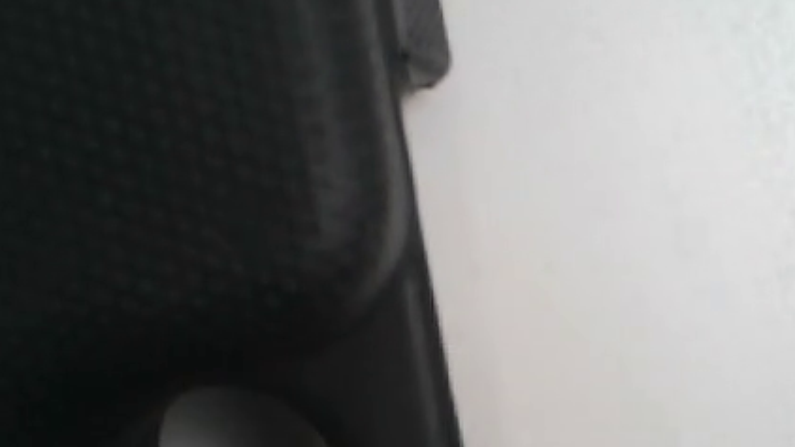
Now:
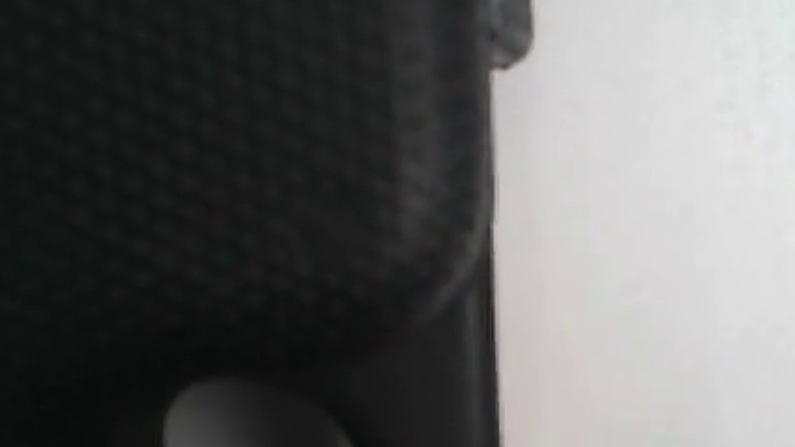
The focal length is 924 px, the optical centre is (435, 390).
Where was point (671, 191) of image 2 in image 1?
[727, 89]
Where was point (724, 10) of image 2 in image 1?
out of view
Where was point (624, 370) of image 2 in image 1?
[695, 268]
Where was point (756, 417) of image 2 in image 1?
out of view
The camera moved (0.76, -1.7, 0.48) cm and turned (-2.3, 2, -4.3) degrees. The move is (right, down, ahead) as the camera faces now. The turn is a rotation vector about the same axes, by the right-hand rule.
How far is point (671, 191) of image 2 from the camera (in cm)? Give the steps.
In image 1: (727, 89)
Lens distortion: small
Corrected for the turn = (727, 89) rotated by (2.3, -2, 4.3) degrees = (719, 73)
Shift in y = 73 - 191 = -118 px
Pixels from centre = 73 - 390 = -317 px
Depth = (focal length * move down - pixels from centre * move ahead) / shift = (924 * (-1.7) - (-317) * 0.48) / (-118) = (-1570.8 - (-152.16)) / (-118) = -1418.64 / (-118) = 12.0 cm
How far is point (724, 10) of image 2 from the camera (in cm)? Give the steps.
In image 1: out of view, so can't triangulate
Depth by eye: about 11.8 cm
